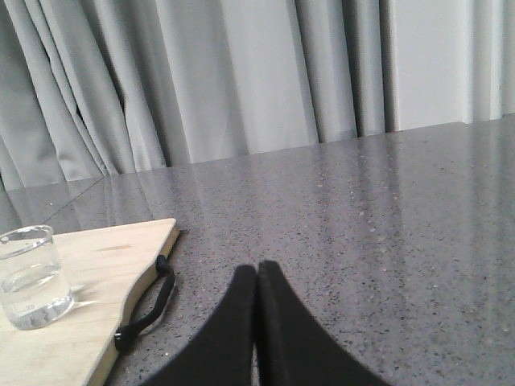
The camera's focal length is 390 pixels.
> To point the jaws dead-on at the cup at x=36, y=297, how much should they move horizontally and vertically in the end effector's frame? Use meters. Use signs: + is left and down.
0.157, 0.102
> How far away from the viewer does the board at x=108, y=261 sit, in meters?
0.364
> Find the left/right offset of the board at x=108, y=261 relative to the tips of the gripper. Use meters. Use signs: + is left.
0.137
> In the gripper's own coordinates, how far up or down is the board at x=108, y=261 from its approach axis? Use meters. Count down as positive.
0.123
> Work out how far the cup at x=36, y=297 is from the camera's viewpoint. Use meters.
0.280
